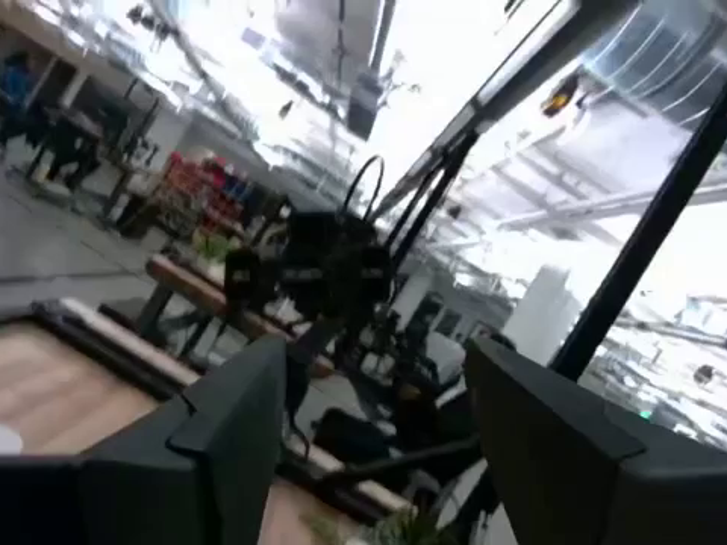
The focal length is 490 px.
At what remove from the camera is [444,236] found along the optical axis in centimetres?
476.5

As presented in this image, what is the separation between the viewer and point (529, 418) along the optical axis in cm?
8.0

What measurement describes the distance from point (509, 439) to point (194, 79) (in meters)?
5.327

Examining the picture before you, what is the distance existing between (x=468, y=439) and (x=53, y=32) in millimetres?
5562

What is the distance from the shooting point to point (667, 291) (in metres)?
4.108

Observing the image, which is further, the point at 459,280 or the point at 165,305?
the point at 459,280

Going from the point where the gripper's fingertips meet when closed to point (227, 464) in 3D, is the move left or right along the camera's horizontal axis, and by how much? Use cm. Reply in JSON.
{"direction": "left", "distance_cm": 2.4}

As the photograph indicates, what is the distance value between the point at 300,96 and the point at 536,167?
90.97 inches

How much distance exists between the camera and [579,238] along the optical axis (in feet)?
13.971

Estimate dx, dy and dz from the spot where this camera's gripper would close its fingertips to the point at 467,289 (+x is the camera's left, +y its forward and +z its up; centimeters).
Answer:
(-98.3, 464.7, -14.8)

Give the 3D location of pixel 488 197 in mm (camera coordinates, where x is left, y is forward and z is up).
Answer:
(-1141, 4571, 688)

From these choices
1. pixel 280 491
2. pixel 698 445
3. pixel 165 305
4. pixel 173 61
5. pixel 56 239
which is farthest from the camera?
pixel 173 61

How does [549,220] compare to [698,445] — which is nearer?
[698,445]

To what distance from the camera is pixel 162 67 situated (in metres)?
4.728

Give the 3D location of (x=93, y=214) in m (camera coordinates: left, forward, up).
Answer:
(2.743, 4.821, 0.592)

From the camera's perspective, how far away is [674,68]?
204.5cm

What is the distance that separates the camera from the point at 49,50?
458.5 centimetres

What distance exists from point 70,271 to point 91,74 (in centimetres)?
226.8

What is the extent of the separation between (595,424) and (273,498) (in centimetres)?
66.6

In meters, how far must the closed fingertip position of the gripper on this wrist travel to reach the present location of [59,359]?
0.692

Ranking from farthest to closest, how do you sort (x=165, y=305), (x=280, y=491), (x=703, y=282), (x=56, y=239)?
(x=56, y=239) → (x=703, y=282) → (x=165, y=305) → (x=280, y=491)

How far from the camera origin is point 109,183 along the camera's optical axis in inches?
189.44

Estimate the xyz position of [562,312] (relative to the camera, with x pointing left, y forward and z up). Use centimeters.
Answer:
(-159.4, 401.0, -32.3)

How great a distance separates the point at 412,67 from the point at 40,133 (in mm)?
3720

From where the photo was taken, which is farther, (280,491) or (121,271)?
(121,271)

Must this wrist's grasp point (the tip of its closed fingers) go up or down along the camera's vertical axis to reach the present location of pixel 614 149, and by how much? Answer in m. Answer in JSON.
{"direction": "up", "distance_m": 0.855}

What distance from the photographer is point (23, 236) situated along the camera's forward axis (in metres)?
3.783
